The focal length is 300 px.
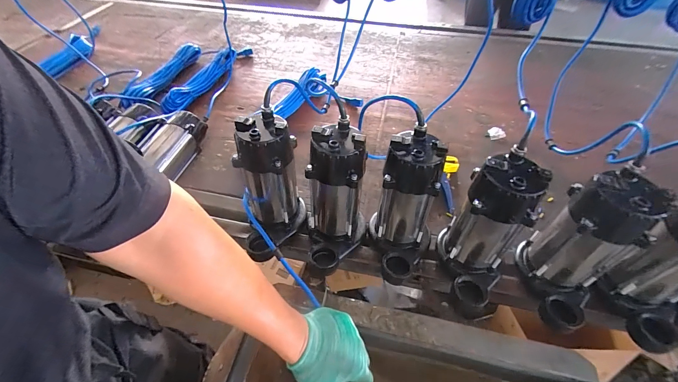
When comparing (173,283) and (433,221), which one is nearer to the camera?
(173,283)

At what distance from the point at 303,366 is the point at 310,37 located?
1.132 m

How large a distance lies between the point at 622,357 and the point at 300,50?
136.6 centimetres

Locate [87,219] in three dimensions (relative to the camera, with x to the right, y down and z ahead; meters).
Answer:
(-0.193, 0.022, 0.230)

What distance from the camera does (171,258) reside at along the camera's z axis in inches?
11.10

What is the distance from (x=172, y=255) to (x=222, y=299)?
0.072m

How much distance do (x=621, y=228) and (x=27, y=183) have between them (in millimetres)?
613

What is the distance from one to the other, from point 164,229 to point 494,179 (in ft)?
1.342

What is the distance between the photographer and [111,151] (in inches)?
9.40

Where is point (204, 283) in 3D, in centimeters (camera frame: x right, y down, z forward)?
(-13.3, 9.1, 30.0)

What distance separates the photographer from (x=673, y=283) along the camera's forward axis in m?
0.469

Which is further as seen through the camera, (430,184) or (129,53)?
(129,53)

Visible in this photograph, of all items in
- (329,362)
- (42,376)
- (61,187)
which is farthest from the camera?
(329,362)

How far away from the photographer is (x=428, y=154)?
0.447 metres

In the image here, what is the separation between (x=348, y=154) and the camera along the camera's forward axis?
1.490ft

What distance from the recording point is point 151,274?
289 mm

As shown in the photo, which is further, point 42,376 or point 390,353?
point 390,353

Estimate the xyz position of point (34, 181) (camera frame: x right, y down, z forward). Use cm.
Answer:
(-20.5, -0.7, 20.2)

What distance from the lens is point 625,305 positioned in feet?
1.679

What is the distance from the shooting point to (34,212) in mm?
207

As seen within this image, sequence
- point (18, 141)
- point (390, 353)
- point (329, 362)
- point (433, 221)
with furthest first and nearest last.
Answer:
point (433, 221)
point (390, 353)
point (329, 362)
point (18, 141)

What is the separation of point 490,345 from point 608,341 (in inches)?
25.66

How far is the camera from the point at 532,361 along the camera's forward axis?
470mm
